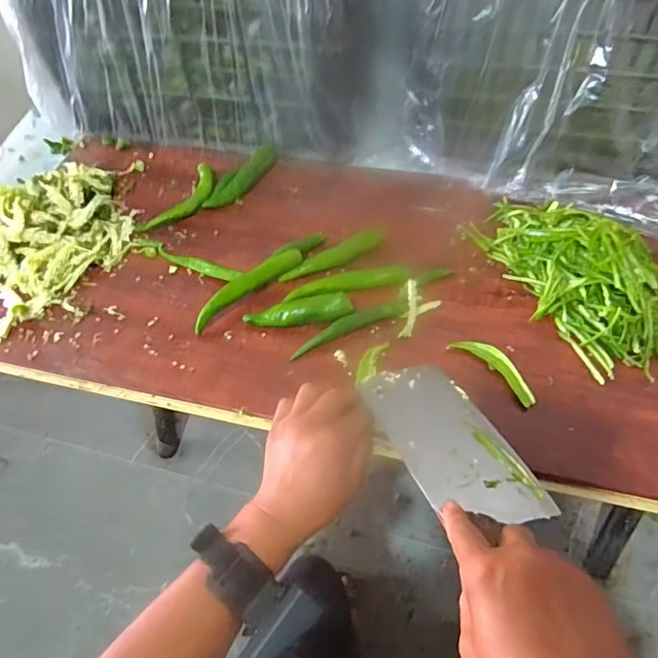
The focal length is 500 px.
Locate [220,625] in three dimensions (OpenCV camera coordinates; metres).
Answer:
(-0.076, 0.207, 0.346)

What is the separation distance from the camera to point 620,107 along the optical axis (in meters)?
0.554

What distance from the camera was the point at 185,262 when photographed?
577 mm

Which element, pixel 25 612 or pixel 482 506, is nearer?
pixel 482 506

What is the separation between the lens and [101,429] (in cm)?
124.0

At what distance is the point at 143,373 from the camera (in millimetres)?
502

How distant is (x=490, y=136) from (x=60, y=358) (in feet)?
1.799

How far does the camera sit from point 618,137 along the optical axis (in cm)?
56.2

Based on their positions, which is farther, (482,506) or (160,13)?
(160,13)

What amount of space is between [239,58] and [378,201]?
242mm

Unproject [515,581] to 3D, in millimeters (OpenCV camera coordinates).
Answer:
(99, 134, 264)

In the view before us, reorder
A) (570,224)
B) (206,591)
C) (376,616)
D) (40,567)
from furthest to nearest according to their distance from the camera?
(40,567) → (376,616) → (570,224) → (206,591)

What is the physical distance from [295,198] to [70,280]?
0.953 ft

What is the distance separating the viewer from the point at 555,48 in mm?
502

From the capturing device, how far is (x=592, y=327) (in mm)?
494

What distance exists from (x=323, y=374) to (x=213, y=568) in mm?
202

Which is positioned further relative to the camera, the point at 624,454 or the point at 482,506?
the point at 624,454

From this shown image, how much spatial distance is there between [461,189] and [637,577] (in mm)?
905

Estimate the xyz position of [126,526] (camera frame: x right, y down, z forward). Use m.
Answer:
(-0.462, 0.452, 1.138)

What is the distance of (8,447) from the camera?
1.226 meters

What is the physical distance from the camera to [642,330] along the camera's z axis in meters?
0.483

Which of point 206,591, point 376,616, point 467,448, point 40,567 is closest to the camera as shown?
point 206,591

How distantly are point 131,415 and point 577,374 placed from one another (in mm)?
1081
